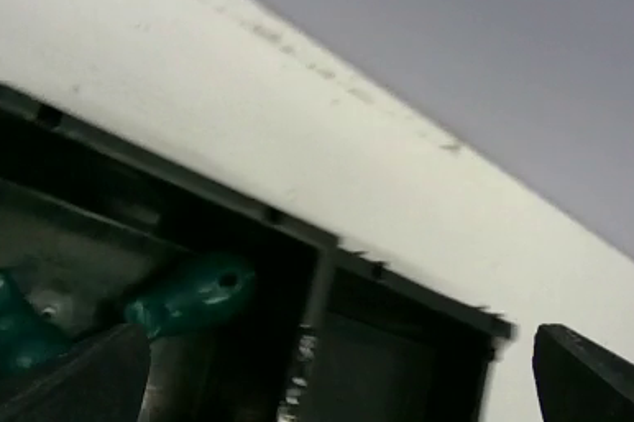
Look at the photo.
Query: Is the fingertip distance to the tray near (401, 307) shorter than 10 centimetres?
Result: No.
